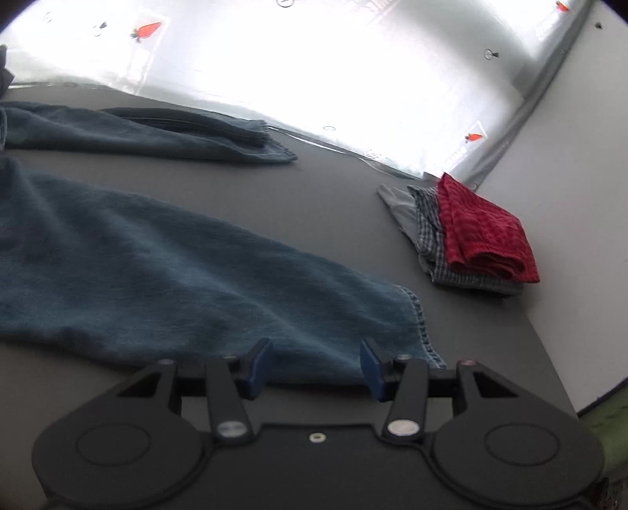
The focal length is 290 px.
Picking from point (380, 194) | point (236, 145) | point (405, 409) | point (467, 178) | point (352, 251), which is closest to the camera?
point (405, 409)

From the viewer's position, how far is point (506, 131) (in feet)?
2.163

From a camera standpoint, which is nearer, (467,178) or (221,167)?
(221,167)

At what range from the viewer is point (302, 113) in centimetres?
58.0

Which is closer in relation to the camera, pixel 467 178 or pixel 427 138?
pixel 427 138

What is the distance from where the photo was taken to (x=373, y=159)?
71.3 cm

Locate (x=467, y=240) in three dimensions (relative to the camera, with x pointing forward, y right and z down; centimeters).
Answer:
(41.7, 24.3, -2.6)

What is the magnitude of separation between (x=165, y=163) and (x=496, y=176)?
2.688 feet

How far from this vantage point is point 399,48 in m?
0.469

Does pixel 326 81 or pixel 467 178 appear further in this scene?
pixel 467 178

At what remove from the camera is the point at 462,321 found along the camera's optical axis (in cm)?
40.7

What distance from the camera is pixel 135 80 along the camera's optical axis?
0.454m

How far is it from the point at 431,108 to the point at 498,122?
259 millimetres

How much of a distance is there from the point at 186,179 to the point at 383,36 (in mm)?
456

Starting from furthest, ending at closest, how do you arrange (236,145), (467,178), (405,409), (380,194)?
1. (467,178)
2. (380,194)
3. (236,145)
4. (405,409)

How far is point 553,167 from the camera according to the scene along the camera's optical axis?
1.728 ft

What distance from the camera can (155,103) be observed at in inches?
19.13

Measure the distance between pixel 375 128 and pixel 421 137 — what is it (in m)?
0.137

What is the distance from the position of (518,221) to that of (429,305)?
0.326 meters

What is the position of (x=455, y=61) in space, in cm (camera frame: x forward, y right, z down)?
(49.9, 31.6, -44.7)

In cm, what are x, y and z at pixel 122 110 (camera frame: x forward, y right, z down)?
(35.7, -31.1, -24.0)

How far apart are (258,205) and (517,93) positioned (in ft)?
2.556

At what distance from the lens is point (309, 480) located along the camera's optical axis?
4.0 centimetres
